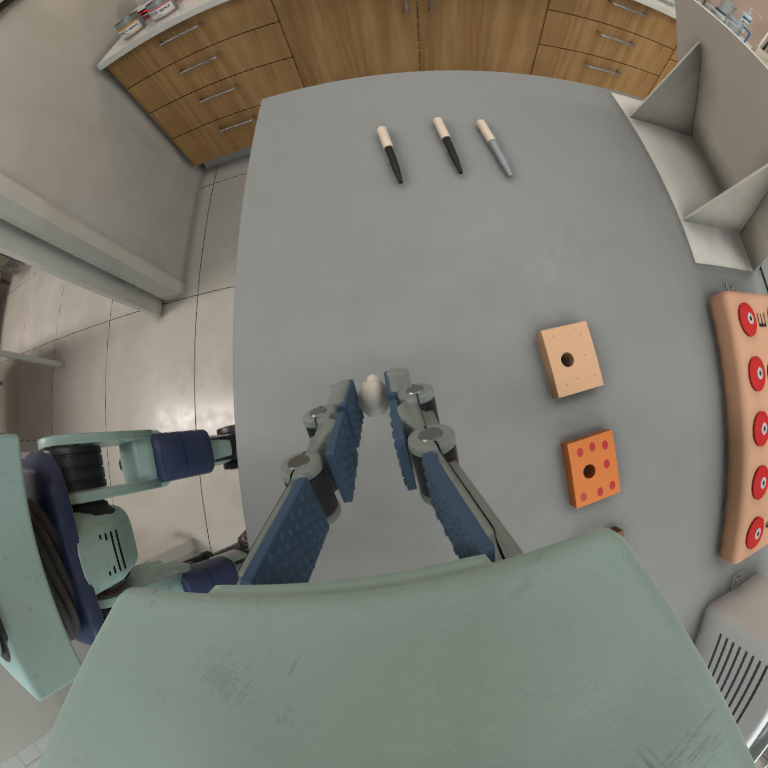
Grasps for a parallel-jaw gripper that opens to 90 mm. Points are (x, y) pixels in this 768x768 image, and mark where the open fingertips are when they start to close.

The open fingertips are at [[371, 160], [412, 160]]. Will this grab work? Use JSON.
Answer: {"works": true}

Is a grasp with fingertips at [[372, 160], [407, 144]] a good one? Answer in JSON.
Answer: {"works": true}

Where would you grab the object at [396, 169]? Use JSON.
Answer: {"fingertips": [[375, 159], [405, 153]]}

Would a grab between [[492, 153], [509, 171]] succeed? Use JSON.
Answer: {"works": false, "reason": "too_narrow"}

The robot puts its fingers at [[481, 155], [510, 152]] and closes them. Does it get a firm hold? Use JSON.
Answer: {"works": true}

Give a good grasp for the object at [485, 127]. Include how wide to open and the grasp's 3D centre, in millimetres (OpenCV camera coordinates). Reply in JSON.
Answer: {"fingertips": [[480, 150], [507, 148]], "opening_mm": 30, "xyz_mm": [112, -238, 275]}

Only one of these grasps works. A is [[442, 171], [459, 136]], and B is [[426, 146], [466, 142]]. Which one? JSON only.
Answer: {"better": "B", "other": "slips"}

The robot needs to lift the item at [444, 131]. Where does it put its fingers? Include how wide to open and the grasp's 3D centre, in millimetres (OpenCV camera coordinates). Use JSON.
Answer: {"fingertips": [[433, 148], [462, 145]], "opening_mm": 30, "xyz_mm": [65, -239, 280]}

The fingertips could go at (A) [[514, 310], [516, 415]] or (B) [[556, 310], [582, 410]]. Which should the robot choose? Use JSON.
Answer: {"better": "B", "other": "misses"}

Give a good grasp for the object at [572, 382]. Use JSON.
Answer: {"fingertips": [[532, 369], [599, 351]]}

